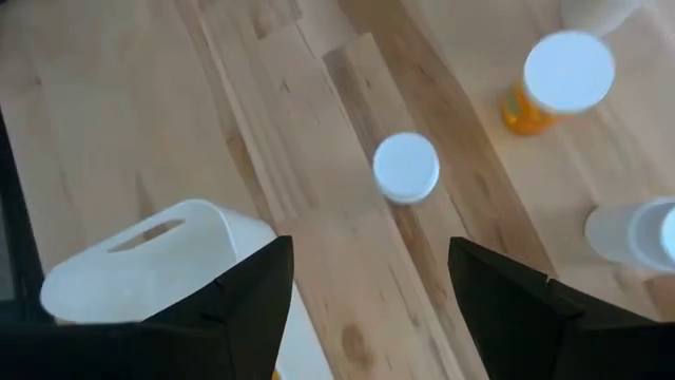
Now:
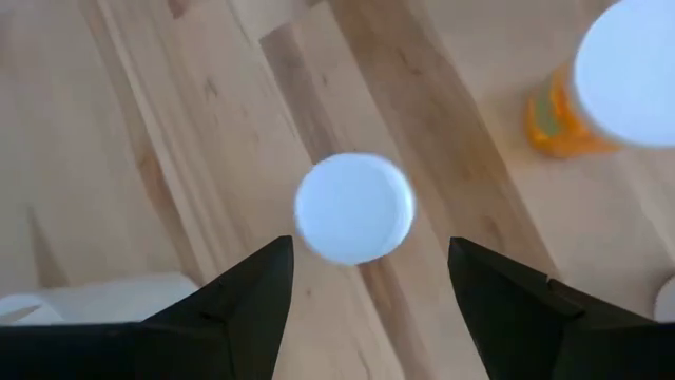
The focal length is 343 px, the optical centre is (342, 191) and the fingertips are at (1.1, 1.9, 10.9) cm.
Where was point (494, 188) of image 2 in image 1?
[482, 155]
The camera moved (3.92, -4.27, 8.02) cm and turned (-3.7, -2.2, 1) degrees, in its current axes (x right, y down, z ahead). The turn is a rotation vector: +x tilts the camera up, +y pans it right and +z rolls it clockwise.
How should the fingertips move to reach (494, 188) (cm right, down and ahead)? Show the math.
In image 1: (482, 155)
Lens distortion: small
Corrected for the turn = (482, 155) rotated by (3.7, 2.2, -1) degrees = (498, 129)
Parallax in y = 129 - 188 = -59 px
Pixels from centre = 129 - 191 = -62 px
Depth = (focal length * move down - pixels from centre * move ahead) / parallax = (343 * (-4.27) - (-62) * 8.02) / (-59) = (-1464.61 - (-497.24)) / (-59) = -967.37 / (-59) = 16.4 cm
Right of the camera = (x - centre x) * depth / focal length = (494 - 342) * 16.4 / 343 = 7.3 cm
Down from the camera = (y - centre y) * depth / focal length = (188 - 191) * 16.4 / 343 = -0.1 cm
From the fingertips = (right, down, depth) - fingertips = (7.3, -0.1, 16.4) - (1.1, 1.9, 10.9) = (6.2, -2.0, 5.5) cm
Between the fingers? no
